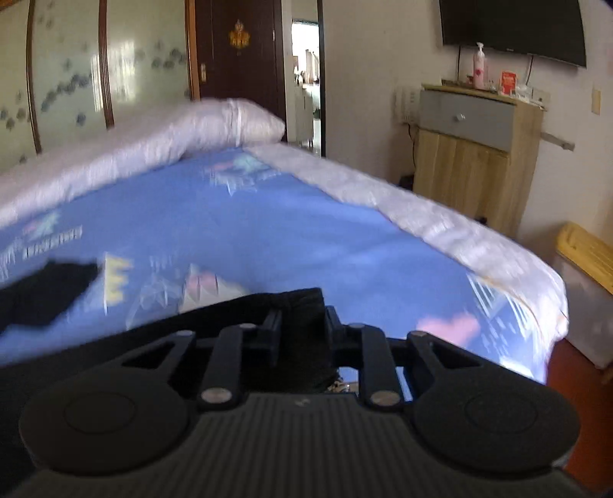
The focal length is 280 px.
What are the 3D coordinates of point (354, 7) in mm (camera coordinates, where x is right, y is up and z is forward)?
(317, 1488, 1306)

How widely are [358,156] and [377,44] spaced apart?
0.784 m

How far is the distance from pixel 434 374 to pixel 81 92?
235.5 centimetres

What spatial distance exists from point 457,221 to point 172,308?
45.4cm

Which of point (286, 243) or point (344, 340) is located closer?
point (344, 340)

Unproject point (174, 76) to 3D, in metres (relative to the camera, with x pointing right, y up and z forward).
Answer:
(-0.959, 1.247, 1.686)

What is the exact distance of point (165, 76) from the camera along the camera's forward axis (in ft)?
5.397

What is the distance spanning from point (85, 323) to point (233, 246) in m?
0.243

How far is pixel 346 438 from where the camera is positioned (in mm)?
44

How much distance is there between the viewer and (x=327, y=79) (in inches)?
71.63

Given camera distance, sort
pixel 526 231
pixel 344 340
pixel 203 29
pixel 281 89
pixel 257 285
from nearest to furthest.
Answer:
pixel 344 340, pixel 257 285, pixel 526 231, pixel 203 29, pixel 281 89

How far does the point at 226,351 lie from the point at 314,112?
3113 millimetres

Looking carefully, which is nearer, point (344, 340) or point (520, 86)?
point (344, 340)

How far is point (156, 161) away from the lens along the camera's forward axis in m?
0.770

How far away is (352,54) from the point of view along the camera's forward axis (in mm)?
1518

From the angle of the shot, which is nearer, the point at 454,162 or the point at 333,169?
the point at 333,169

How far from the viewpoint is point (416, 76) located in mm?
1220

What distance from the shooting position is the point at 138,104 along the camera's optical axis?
1.645 metres

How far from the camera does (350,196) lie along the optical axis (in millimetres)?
537

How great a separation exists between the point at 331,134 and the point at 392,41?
905mm

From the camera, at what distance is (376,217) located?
18.08 inches

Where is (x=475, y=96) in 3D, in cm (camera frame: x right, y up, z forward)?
(56.8, 49.6, 73.0)

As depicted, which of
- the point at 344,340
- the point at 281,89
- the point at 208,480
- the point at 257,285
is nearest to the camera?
the point at 208,480
